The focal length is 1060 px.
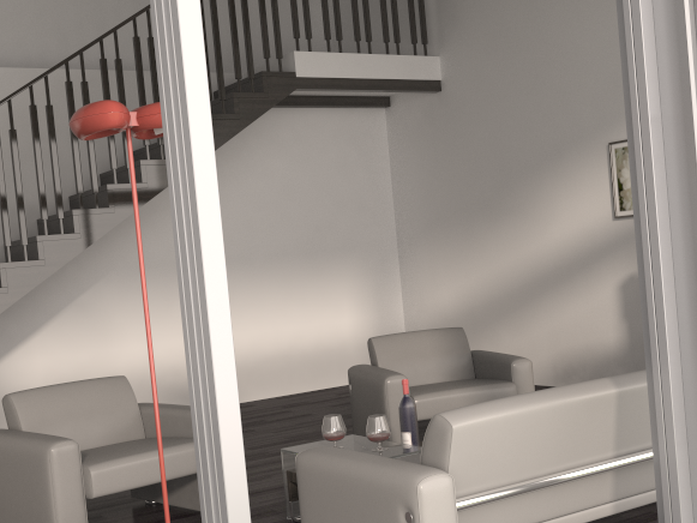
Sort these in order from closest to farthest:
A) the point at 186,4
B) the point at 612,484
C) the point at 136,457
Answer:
the point at 186,4 → the point at 612,484 → the point at 136,457

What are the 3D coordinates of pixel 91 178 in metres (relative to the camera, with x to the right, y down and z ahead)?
(-1.91, -0.62, 8.19)

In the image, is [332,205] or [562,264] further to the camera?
[332,205]

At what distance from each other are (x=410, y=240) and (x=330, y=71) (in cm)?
203

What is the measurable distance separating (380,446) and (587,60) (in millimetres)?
4453

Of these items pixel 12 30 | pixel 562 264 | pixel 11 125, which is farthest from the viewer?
pixel 12 30

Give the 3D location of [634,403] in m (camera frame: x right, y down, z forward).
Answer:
(1.03, 0.51, 3.74)

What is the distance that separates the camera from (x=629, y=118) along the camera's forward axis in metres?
3.40

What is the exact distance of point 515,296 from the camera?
913cm

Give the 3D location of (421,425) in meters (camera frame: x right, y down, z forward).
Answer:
(0.52, 1.16, 7.50)

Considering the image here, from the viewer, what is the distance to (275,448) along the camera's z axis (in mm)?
7184

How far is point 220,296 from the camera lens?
243 cm

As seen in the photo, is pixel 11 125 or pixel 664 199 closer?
pixel 664 199

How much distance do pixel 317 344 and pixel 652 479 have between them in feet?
21.1

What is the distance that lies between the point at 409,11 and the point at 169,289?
330 cm

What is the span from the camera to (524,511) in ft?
11.8

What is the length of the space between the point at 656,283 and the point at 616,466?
0.80 meters

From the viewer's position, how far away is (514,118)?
8966 mm

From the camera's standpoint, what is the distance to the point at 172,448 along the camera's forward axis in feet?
16.7

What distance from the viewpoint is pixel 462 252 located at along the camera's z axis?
384 inches

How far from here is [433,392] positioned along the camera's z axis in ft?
20.0

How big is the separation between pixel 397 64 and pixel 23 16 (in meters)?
3.42

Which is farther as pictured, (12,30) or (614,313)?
(12,30)
